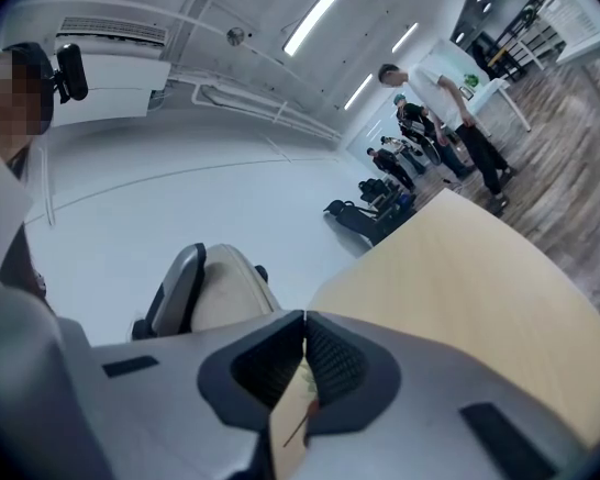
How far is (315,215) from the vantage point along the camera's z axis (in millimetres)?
1769

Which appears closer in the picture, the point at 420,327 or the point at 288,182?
the point at 420,327

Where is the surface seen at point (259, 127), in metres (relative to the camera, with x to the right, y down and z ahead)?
(-0.730, -1.969, 2.540)

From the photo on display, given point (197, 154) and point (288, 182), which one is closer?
point (197, 154)

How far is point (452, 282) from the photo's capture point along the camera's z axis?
276 mm

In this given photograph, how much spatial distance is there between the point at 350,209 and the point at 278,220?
821mm

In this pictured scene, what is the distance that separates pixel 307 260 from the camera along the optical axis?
131.2 cm

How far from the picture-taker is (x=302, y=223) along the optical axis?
156.7 centimetres

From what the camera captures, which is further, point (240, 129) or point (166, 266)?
point (240, 129)

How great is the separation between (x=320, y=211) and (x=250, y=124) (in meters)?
2.032

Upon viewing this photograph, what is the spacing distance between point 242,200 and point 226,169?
0.414 meters

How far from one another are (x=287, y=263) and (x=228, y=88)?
185.3cm

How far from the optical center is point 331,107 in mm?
3774

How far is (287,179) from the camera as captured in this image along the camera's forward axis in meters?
1.912

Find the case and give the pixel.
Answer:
(231, 287)

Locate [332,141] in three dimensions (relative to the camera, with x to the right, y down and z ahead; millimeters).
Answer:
(924, -2853, 4268)

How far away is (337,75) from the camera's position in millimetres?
3144

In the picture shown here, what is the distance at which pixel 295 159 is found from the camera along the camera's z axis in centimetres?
244.0
